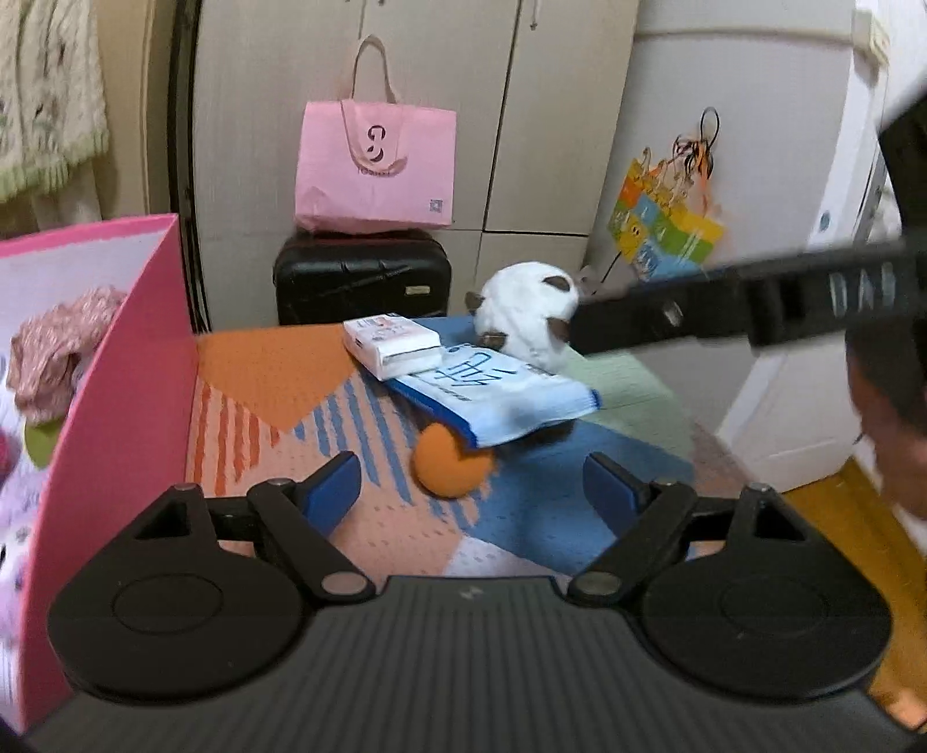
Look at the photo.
depth of the black suitcase located at 329,278 -> 30.2in
How far should the jaws open to grab the orange ball located at 449,469? -> 1.5in
Can you tell how far the black-and-white plush ball located at 522,312 is from the camera? -> 10.6in
